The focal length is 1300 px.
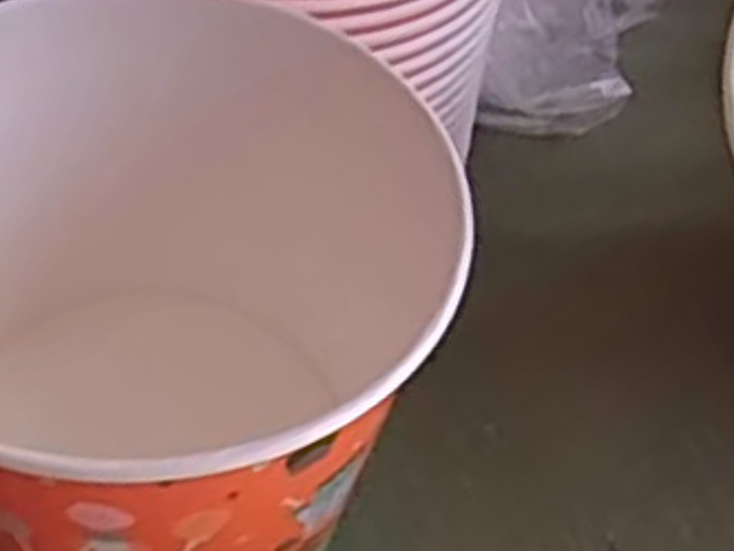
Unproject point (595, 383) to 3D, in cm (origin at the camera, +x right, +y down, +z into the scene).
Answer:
(8.5, 4.0, 48.6)

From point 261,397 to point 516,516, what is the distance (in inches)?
3.77

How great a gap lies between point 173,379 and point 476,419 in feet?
0.353

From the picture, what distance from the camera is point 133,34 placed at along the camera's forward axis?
0.379m

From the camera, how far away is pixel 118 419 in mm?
441

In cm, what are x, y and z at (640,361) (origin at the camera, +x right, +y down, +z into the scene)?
(10.3, 3.2, 49.6)

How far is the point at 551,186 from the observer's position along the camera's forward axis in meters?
0.546

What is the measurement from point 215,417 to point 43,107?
129mm

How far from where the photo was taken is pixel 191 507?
310 millimetres

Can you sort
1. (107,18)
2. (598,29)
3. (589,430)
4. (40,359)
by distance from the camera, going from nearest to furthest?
(107,18) < (40,359) < (589,430) < (598,29)

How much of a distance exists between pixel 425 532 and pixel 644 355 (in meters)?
0.122

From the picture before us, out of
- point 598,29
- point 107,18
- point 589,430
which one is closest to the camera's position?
point 107,18

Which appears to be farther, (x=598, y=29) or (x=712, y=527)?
(x=598, y=29)

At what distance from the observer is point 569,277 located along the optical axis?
516 millimetres

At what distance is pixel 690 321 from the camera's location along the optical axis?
509mm

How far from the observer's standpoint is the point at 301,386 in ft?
1.496

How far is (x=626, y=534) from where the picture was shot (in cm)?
43.7

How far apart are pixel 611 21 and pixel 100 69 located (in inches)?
11.03

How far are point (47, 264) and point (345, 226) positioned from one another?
3.86 inches

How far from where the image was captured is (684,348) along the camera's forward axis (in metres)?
0.502

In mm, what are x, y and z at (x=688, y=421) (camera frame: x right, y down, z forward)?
(117, 53, 480)

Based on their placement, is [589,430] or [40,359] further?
[589,430]
